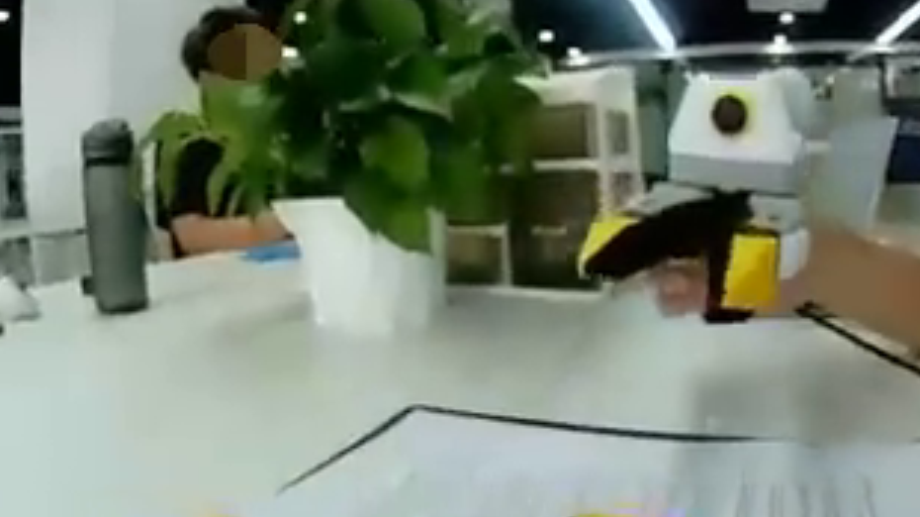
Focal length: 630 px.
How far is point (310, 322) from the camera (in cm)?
62.5
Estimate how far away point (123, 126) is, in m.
0.704
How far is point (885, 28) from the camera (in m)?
4.342
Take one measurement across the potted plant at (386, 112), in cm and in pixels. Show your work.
True size ≈ 26.1 cm
Edge pixels: (289, 225), (473, 12)
Size in the image = sqrt((473 - 289)^2 + (225 - 12)^2) = 281 px
